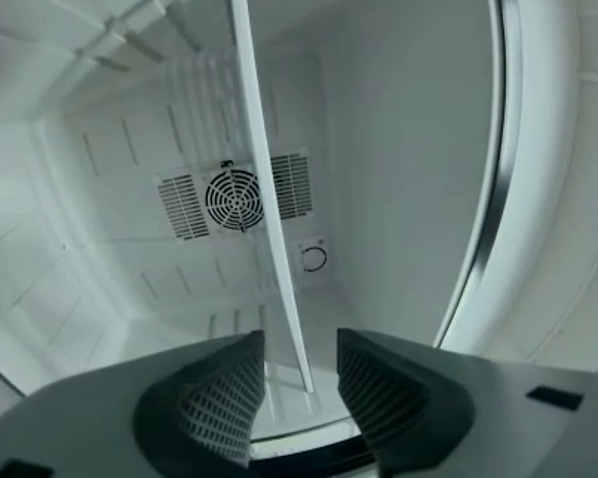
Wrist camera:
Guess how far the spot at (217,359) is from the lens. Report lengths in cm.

7.5

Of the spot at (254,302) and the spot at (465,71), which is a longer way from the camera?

spot at (254,302)

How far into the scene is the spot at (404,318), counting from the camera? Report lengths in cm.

20.8

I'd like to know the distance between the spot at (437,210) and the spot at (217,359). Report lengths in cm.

15.2

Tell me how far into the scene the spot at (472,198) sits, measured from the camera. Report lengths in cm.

11.0

